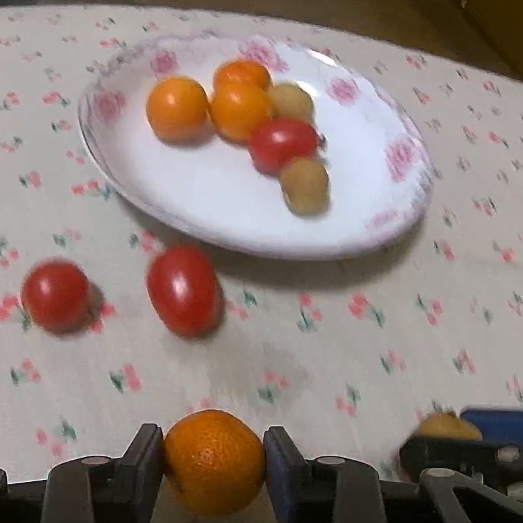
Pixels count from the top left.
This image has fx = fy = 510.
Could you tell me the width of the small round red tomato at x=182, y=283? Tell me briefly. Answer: About 1.1 inches.
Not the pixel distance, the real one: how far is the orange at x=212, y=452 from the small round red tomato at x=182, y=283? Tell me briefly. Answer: About 3.2 inches apart.
